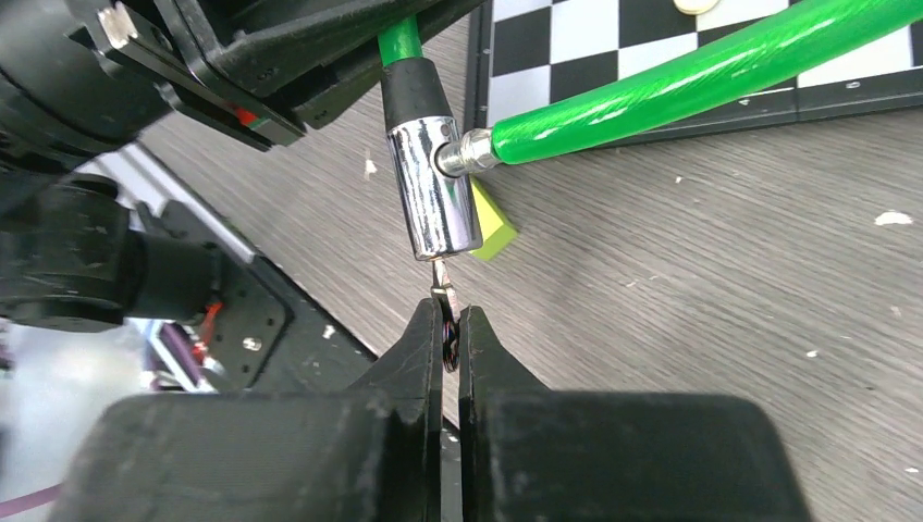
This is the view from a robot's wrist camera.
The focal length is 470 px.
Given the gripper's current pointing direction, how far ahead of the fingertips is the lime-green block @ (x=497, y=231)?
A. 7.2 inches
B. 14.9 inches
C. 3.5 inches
C
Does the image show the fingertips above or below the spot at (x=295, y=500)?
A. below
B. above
B
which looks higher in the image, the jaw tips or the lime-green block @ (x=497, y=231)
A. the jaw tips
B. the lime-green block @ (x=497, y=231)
B
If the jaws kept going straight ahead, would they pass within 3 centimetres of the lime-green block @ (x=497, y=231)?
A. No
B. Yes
A
